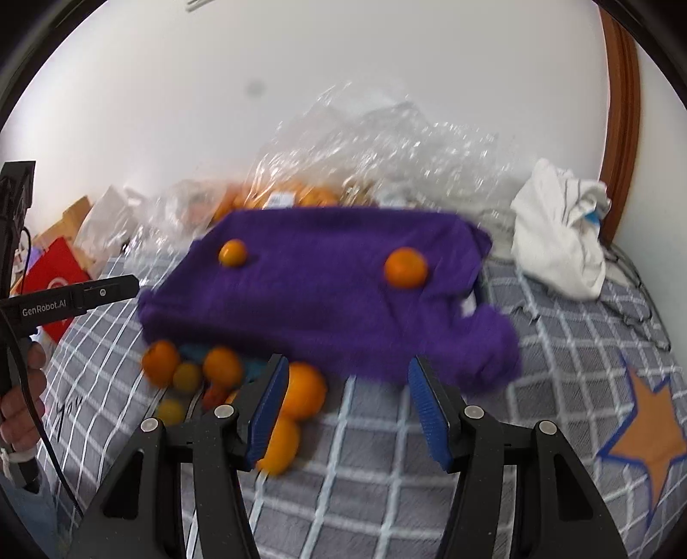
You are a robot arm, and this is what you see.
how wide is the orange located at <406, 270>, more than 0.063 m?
No.

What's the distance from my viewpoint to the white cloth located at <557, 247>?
0.208 m.

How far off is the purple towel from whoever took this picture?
0.263 m.

